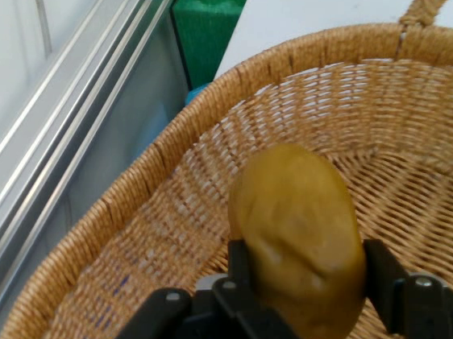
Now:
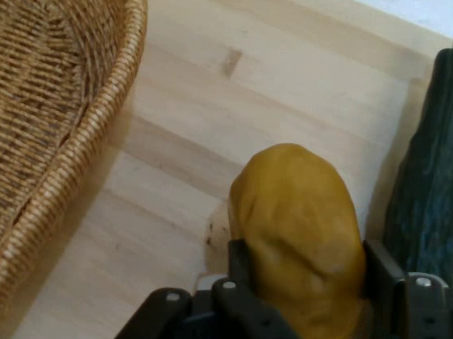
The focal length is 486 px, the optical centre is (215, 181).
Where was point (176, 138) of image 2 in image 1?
out of view
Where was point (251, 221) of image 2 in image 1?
moved
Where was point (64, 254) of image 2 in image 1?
out of view
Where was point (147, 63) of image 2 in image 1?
out of view
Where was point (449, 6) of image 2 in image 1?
out of view
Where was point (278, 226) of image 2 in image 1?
moved
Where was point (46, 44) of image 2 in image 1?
out of view
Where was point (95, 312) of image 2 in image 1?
out of view
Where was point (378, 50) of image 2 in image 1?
out of view
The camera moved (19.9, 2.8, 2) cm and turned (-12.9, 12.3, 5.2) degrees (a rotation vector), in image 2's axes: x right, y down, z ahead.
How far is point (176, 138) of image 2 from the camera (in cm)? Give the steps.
Match in image 1: out of view, so can't triangulate
Depth by eye ≈ 27.4 cm
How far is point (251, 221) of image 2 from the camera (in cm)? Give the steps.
Match in image 1: it moved, so can't triangulate
Depth by eye ≈ 17.8 cm
